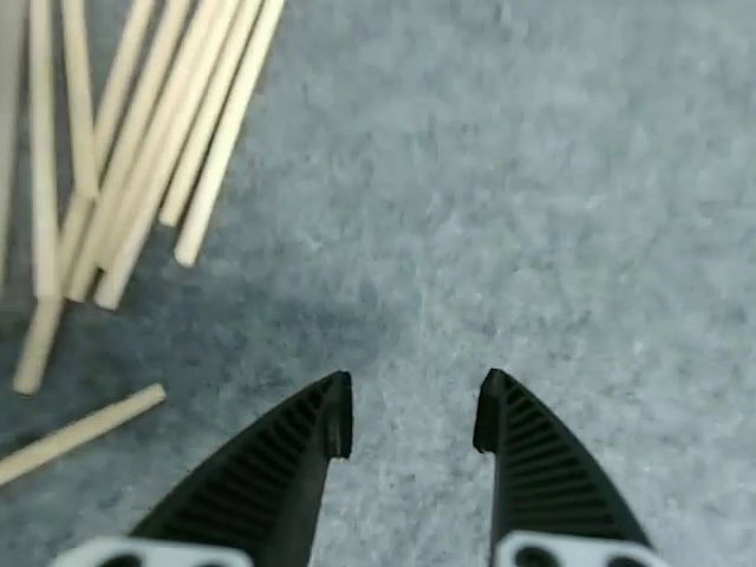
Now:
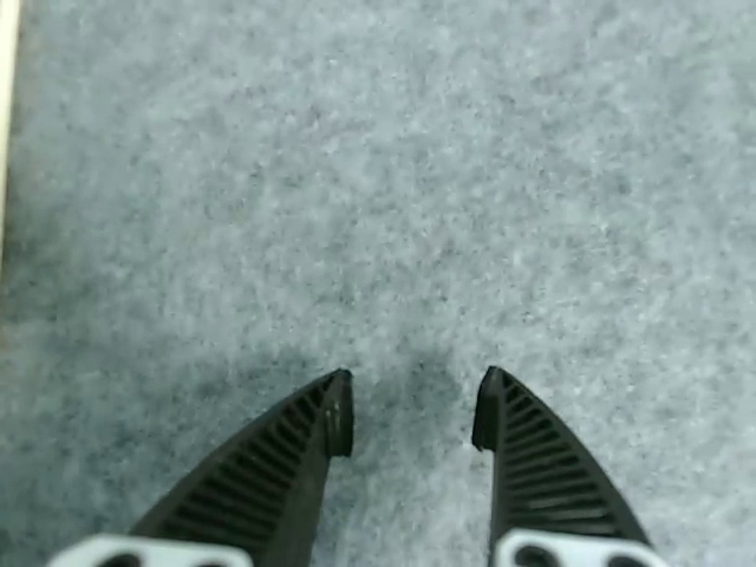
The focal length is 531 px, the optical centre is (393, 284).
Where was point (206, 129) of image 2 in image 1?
[416, 140]
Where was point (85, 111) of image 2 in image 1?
[318, 85]
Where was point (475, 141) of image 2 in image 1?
[636, 231]
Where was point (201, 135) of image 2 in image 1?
[411, 144]
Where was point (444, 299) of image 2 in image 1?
[568, 357]
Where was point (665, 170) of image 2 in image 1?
out of view
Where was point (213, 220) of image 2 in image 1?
[399, 222]
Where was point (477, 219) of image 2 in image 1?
[616, 299]
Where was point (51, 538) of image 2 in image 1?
[191, 442]
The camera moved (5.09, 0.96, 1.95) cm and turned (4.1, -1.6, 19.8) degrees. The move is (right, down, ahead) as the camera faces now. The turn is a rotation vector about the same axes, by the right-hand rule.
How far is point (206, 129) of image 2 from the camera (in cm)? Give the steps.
In image 1: (416, 140)
Lens distortion: small
With the camera's turn undone = (416, 140) rotated by (-4.1, 1.6, -19.8) degrees = (387, 178)
Parallax in x = 387 − 206 = 181 px
Pixels from centre = 387 − 393 = -6 px
Depth = (focal length × move right − pixels from centre × move ahead) / parallax = (531 × 5.09 − (-6) × 1.95) / 181 = (2702.79 − (-11.7)) / 181 = 2714.49 / 181 = 15.0 cm
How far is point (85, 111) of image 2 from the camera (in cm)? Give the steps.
In image 1: (318, 85)
Lens distortion: small
With the camera's turn undone = (318, 85) rotated by (-4.1, 1.6, -19.8) degrees = (279, 161)
Parallax in x = 279 − 85 = 194 px
Pixels from centre = 279 − 393 = -114 px
Depth = (focal length × move right − pixels from centre × move ahead) / parallax = (531 × 5.09 − (-114) × 1.95) / 194 = (2702.79 − (-222.3)) / 194 = 2925.09 / 194 = 15.1 cm
